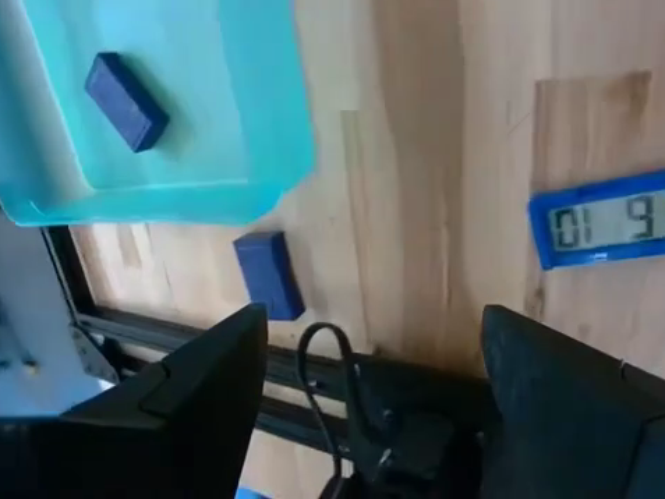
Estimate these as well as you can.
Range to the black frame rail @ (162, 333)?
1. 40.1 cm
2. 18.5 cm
1. 40.1 cm
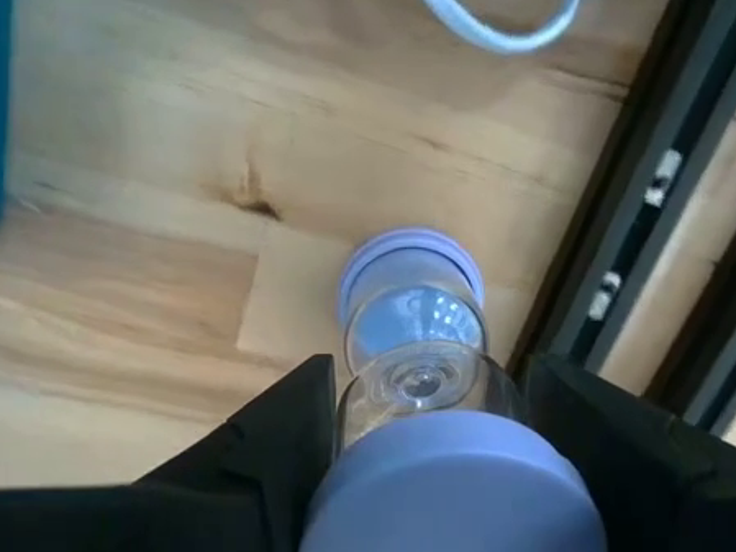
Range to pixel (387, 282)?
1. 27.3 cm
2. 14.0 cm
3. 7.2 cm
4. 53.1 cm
2. 14.0 cm
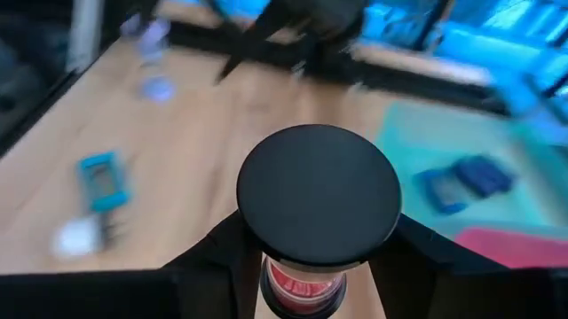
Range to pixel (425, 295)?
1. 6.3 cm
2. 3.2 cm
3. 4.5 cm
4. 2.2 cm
1. 6.3 cm
